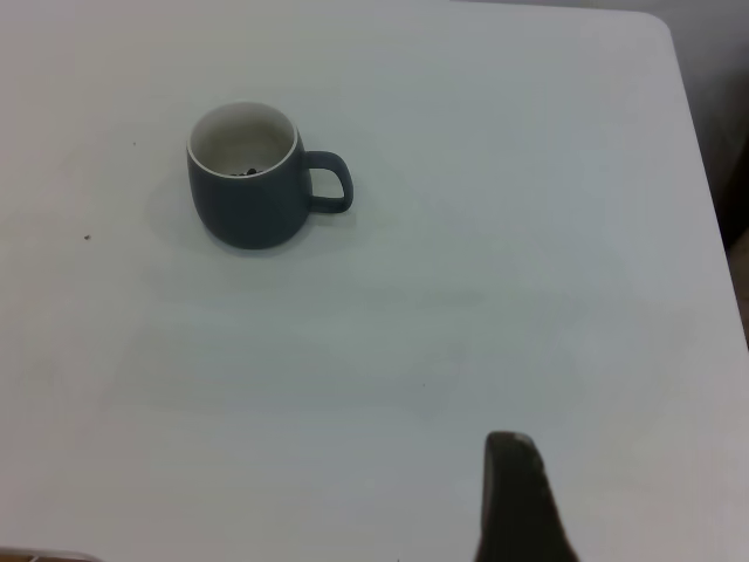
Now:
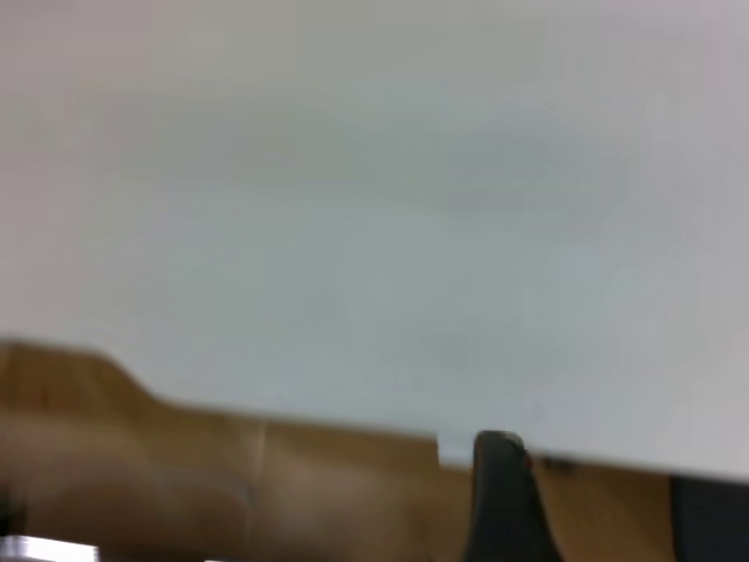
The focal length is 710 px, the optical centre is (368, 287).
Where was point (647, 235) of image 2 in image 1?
[606, 415]
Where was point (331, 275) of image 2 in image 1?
[319, 469]
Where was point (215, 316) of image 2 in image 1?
[210, 516]
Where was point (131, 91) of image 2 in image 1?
[140, 319]
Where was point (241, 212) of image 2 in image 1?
[235, 416]
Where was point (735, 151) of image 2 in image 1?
[670, 338]
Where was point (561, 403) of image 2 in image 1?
out of view
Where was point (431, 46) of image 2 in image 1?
[396, 268]
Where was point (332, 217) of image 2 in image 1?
[318, 415]
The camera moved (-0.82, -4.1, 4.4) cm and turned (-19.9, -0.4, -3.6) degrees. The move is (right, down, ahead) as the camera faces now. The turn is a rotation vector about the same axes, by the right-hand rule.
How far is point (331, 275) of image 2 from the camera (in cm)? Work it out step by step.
Same point in image 1: (319, 469)
Lens distortion: small
Without the rotation = (319, 469) rotated by (19.9, 0.4, 3.6) degrees = (322, 215)
Shift in y = 215 - 275 = -60 px
Pixels from centre = 215 - 287 = -72 px
Depth = (focal length · move down - pixels from centre · move ahead) / shift = (710 · (-4.1) - (-72) · 4.4) / (-60) = (-2911 - (-316.8)) / (-60) = -2594.2 / (-60) = 43.2 cm
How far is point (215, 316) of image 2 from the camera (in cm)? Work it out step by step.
Same point in image 1: (210, 516)
Lens distortion: small
Without the rotation = (210, 516) rotated by (19.9, 0.4, 3.6) degrees = (216, 252)
Shift in y = 252 - 316 = -64 px
Pixels from centre = 252 - 287 = -35 px
Depth = (focal length · move down - pixels from centre · move ahead) / shift = (710 · (-4.1) - (-35) · 4.4) / (-64) = (-2911 - (-154)) / (-64) = -2757 / (-64) = 43.1 cm
